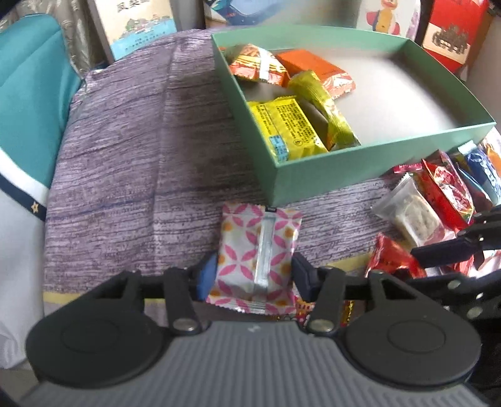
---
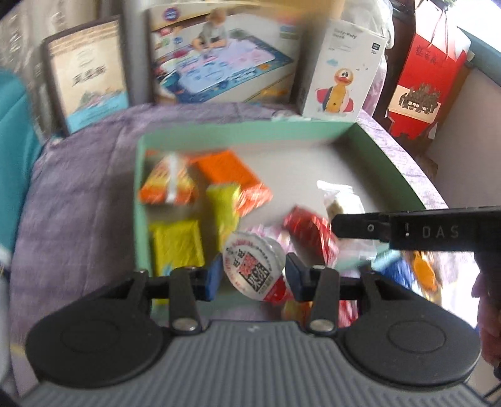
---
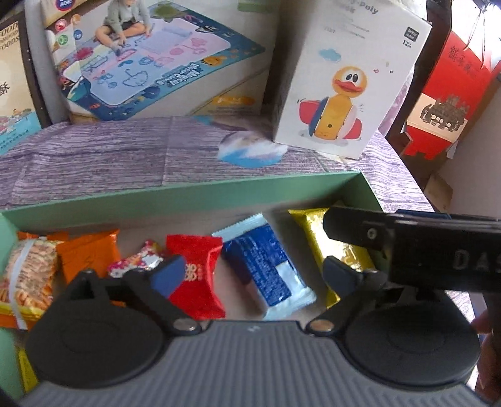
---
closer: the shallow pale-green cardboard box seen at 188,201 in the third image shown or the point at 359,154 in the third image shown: The shallow pale-green cardboard box seen at 188,201 in the third image shown.
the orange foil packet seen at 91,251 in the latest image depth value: 16 cm.
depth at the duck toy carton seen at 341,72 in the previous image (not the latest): 39 cm.
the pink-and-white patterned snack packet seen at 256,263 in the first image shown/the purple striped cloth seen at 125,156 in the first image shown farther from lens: The purple striped cloth.
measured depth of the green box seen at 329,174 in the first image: 17 cm.
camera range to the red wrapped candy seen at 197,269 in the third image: 17 cm.
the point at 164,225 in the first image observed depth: 18 cm.
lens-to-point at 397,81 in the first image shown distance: 29 cm.
